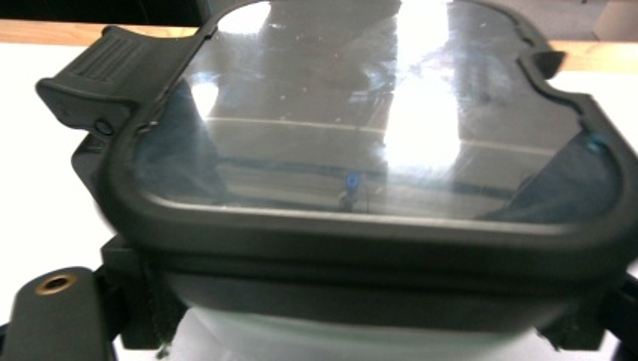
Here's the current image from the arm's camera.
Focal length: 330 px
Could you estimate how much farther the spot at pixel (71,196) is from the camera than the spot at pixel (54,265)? 0.028 m
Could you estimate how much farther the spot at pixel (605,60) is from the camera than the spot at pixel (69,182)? 0.064 m
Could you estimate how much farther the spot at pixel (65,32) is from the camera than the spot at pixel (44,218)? 0.190 m
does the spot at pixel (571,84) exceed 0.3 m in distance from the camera no
